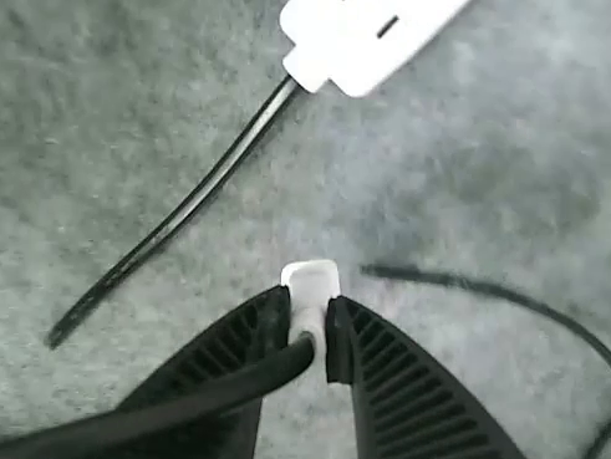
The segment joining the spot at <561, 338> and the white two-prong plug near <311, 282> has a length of 4.4 inches.
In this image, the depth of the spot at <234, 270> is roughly 7.4 inches.
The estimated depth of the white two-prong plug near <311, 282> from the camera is 5.3 inches.
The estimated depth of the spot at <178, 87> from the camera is 6.4 inches.
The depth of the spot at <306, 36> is 5.8 inches.
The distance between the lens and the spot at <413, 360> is 4.1 inches.
